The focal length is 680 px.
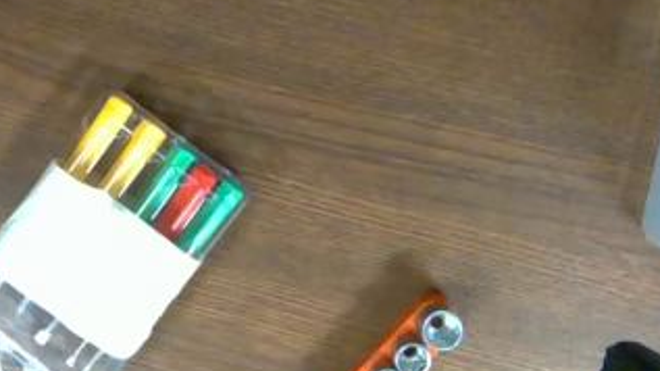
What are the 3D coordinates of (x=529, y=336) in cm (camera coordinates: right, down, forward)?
(8.2, 6.2, 28.9)

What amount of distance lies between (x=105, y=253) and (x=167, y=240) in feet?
0.079

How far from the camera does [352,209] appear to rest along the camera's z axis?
0.283m

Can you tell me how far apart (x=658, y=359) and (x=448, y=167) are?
19.5cm

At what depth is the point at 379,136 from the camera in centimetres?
28.0

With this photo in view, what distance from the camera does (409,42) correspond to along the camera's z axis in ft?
0.905

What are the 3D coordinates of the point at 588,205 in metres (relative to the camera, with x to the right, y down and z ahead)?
(0.104, 0.008, 0.284)

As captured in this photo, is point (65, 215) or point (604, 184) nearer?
point (65, 215)

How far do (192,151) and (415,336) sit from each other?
0.115 metres

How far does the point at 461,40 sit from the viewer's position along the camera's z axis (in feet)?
0.906

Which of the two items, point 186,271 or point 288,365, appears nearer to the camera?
point 186,271

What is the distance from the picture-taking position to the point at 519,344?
0.950 feet

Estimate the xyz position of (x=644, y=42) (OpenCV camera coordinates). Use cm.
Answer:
(12.6, -5.8, 27.7)

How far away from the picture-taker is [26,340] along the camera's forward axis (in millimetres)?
267

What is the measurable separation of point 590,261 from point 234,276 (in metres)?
0.146

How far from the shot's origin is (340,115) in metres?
0.279

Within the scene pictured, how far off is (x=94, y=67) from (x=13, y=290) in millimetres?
96

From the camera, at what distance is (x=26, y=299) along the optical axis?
0.863ft

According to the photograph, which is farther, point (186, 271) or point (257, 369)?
point (257, 369)

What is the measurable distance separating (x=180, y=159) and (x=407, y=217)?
0.095 meters

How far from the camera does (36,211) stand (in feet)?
0.824
